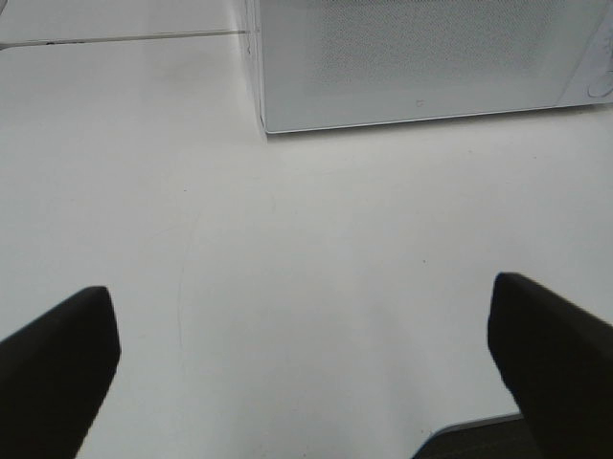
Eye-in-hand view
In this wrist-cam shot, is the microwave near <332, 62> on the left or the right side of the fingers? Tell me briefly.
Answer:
Right, I think.
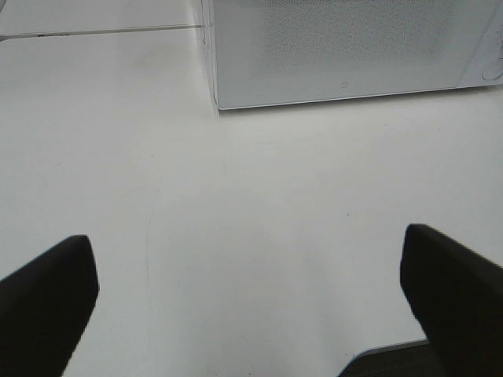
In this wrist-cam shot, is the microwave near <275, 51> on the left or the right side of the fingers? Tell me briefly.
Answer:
Right, I think.
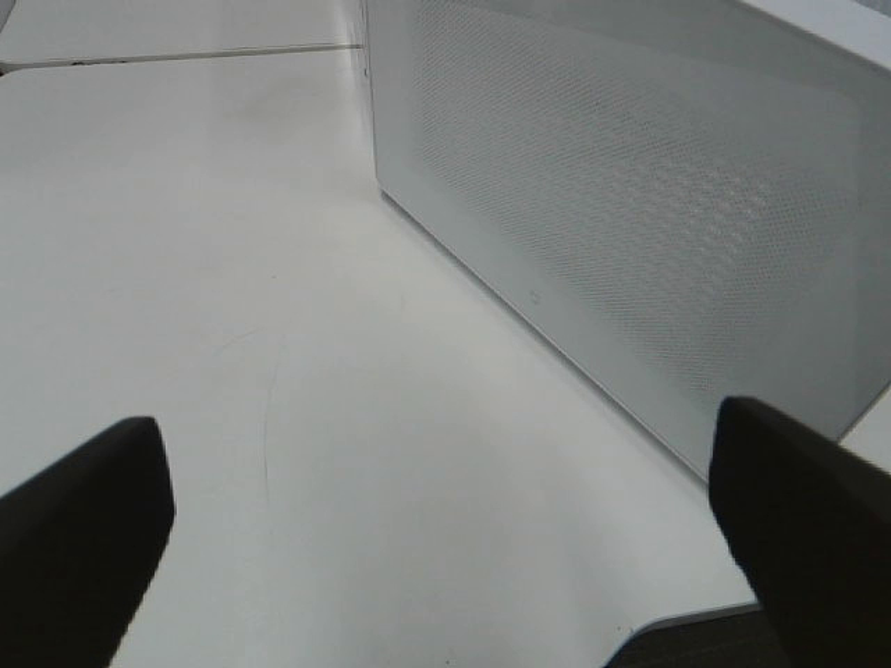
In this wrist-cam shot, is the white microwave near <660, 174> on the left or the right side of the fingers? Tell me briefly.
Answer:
Right, I think.
